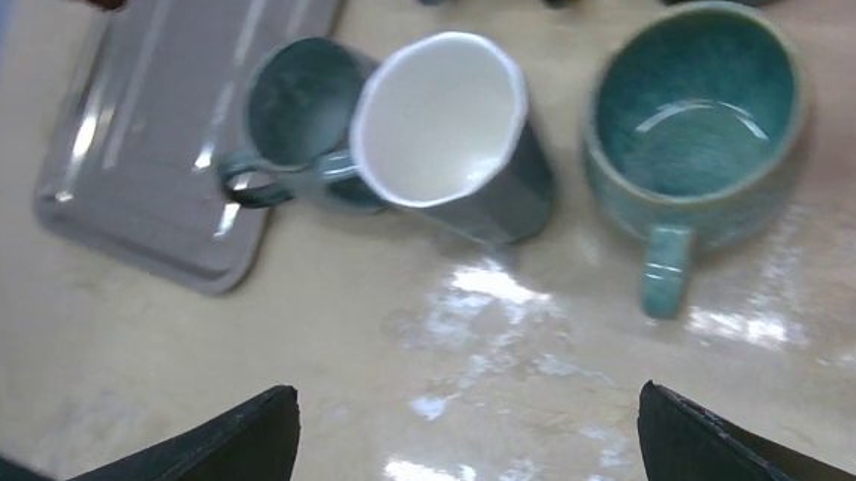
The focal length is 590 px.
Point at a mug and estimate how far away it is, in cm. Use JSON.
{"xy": [693, 130], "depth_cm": 31.9}
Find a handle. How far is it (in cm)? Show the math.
Position in the image: (671, 242)
Edge pixels: (658, 318), (675, 226)
Apparent span = √((675 − 658)² + (318 − 226)²) = 94 px
Real span ≈ 4.2 cm
Distance = focal length × real span ÷ apparent span = 590 × 4.2 ÷ 94 = 26.4 cm
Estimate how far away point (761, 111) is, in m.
0.299
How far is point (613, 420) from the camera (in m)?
0.329
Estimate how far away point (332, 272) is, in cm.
40.7
